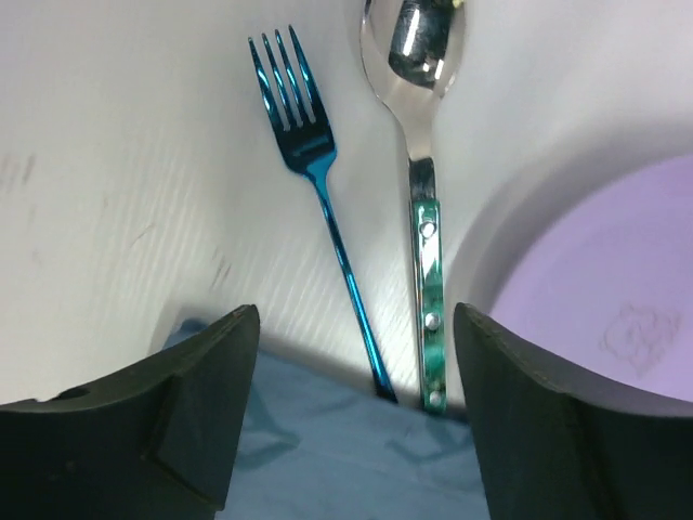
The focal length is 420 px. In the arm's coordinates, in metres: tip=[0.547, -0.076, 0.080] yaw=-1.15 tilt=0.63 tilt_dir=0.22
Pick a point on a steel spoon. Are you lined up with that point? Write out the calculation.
Steel spoon: at (425, 217)
Spot straight below the gripper: (341, 275)
Error right in the picture: about 0.037 m
Error up in the picture: about 0.027 m
Picture right, in the arm's axes = (cos(yaw), sin(yaw)) = (cos(-1.15), sin(-1.15)) = (0.408, -0.913)
Picture up, in the arm's axes = (-sin(yaw), cos(yaw)) = (0.913, 0.408)
Move = error right * picture right + error up * picture up = 0.037 * (0.408, -0.913) + 0.027 * (0.913, 0.408) = (0.040, -0.023) m
Target = tip + move = (0.547, -0.076) + (0.040, -0.023) = (0.587, -0.099) m
Distance to move = sqrt(0.040^2 + (-0.023)^2) = 0.046 m
Lined up (within 0.02 m)? 0.046 >= 0.02, so no
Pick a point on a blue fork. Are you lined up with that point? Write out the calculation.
Blue fork: at (321, 184)
Spot straight below the gripper: (341, 275)
Error right in the picture: about -0.009 m
Error up in the picture: about 0.042 m
Picture right, in the arm's axes = (cos(yaw), sin(yaw)) = (cos(-1.15), sin(-1.15)) = (0.408, -0.913)
Picture up, in the arm's axes = (-sin(yaw), cos(yaw)) = (0.913, 0.408)
Move = error right * picture right + error up * picture up = -0.009 * (0.408, -0.913) + 0.042 * (0.913, 0.408) = (0.035, 0.025) m
Target = tip + move = (0.547, -0.076) + (0.035, 0.025) = (0.582, -0.051) m
Distance to move = sqrt(0.035^2 + 0.025^2) = 0.043 m
Lined up (within 0.02 m)? 0.043 >= 0.02, so no
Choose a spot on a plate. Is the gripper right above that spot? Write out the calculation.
Plate: at (607, 282)
Spot straight below the gripper: (341, 275)
Error right in the picture: about 0.135 m
Error up in the picture: about -0.009 m
Picture right, in the arm's axes = (cos(yaw), sin(yaw)) = (cos(-1.15), sin(-1.15)) = (0.408, -0.913)
Picture up, in the arm's axes = (-sin(yaw), cos(yaw)) = (0.913, 0.408)
Move = error right * picture right + error up * picture up = 0.135 * (0.408, -0.913) + (-0.009) * (0.913, 0.408) = (0.047, -0.127) m
Target = tip + move = (0.547, -0.076) + (0.047, -0.127) = (0.594, -0.203) m
Distance to move = sqrt(0.047^2 + (-0.127)^2) = 0.135 m
Lined up (within 0.02 m)? 0.135 >= 0.02, so no
